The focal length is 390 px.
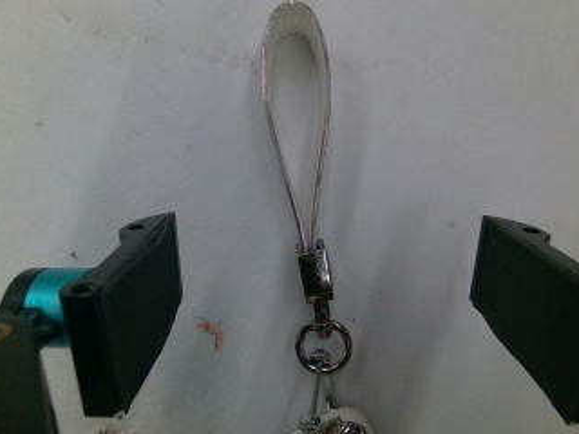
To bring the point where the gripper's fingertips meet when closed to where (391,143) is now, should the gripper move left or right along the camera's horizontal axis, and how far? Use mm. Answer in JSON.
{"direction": "right", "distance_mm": 25}

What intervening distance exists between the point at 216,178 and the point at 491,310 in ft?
0.298

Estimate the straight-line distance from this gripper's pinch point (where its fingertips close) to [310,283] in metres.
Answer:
0.016

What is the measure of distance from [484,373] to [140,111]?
0.476ft

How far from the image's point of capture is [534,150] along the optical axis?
131 mm

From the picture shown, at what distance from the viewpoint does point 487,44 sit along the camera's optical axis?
5.23 inches

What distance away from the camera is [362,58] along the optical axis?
134 millimetres

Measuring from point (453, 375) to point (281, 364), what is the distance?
0.185 feet

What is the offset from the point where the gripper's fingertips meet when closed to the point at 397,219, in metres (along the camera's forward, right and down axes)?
(0.018, 0.027, -0.007)

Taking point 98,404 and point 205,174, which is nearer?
point 98,404

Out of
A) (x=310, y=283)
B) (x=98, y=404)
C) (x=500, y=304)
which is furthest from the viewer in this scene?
(x=310, y=283)

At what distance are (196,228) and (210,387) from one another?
0.054 metres

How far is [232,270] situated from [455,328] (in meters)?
0.076

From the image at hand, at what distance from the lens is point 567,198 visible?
0.130 m

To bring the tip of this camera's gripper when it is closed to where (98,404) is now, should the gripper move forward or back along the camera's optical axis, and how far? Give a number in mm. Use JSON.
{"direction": "back", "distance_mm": 47}

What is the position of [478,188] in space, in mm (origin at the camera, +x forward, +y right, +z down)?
(131, 63, -9)

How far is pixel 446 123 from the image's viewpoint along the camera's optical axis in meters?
0.132

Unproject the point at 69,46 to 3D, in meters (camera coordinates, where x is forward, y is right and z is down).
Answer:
(0.137, -0.078, -0.060)

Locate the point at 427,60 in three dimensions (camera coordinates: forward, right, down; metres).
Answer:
(0.133, 0.047, -0.053)

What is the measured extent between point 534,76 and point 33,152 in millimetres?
174

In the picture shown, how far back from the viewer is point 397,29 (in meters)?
0.134

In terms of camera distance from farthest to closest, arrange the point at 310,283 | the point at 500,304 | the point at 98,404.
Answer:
1. the point at 310,283
2. the point at 500,304
3. the point at 98,404

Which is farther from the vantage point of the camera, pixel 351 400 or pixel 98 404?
pixel 351 400

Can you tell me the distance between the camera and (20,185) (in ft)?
0.445

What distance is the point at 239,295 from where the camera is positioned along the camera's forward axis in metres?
0.132

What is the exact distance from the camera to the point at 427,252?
0.427 feet
